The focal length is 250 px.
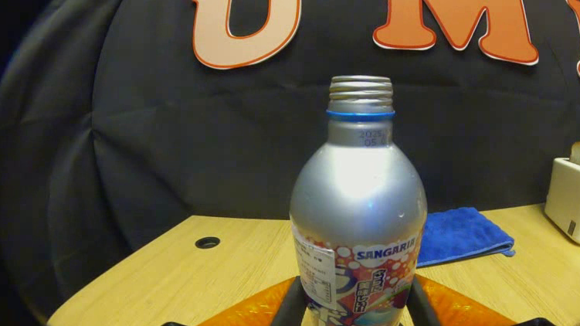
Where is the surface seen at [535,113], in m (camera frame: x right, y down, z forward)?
(0.488, -0.127, 0.307)

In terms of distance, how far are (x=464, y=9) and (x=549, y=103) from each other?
0.983 ft

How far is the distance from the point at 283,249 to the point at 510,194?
1.602 feet

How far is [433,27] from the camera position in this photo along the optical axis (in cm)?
31.0

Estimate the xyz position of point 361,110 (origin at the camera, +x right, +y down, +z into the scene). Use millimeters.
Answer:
(25, -22, 85)

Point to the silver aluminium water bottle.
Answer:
(357, 229)

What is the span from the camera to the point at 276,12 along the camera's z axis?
387 mm

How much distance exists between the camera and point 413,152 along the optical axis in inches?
15.36

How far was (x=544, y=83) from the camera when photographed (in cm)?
27.9

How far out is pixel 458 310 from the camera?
2.84 inches

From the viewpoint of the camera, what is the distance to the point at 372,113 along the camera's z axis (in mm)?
84

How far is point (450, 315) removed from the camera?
7.1 cm

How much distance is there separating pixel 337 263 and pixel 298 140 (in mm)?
359

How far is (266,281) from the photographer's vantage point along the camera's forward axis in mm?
296

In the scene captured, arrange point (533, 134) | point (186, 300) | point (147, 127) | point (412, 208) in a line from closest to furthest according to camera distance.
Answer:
point (412, 208) → point (186, 300) → point (533, 134) → point (147, 127)

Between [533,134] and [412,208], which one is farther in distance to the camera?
[533,134]

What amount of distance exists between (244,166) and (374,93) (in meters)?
0.42

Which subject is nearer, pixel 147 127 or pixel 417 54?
pixel 417 54
